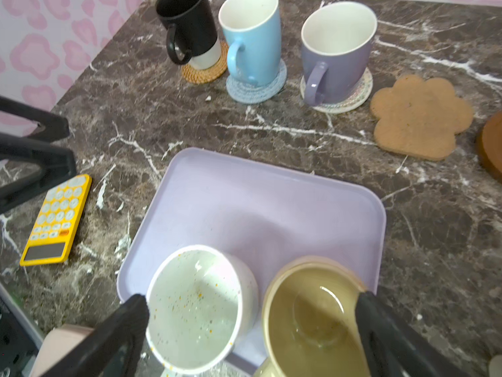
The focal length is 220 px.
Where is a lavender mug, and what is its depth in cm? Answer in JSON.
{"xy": [340, 28], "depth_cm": 30.8}
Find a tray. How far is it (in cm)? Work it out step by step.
Location: (268, 213)
Opposite edges: (141, 224), (384, 235)
Size in the image = √((384 − 141)² + (235 − 224)²) = 243 px
Real size ≈ 31.9 cm
Distance = focal length × real size / size in the image = 220 × 31.9 / 243 = 28.9 cm
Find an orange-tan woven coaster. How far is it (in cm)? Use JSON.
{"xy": [196, 76], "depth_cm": 43.3}
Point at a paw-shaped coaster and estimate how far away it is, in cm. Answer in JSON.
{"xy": [419, 111], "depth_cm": 29.9}
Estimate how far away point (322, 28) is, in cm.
30.9
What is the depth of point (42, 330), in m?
0.32
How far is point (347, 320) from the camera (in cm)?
22.5
